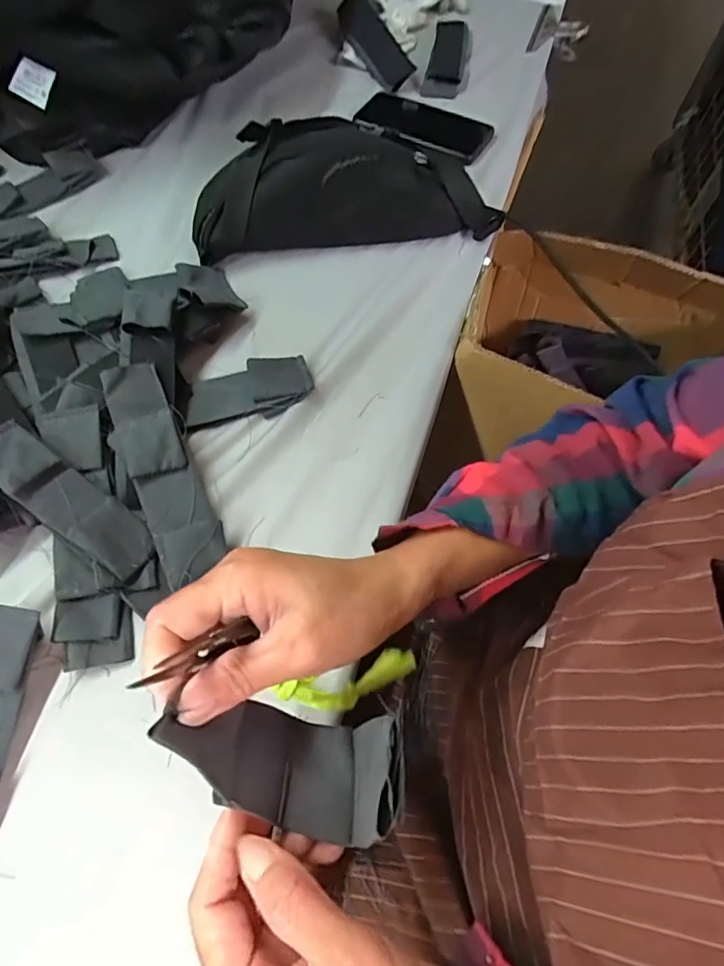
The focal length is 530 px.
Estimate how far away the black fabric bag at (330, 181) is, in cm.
54.3
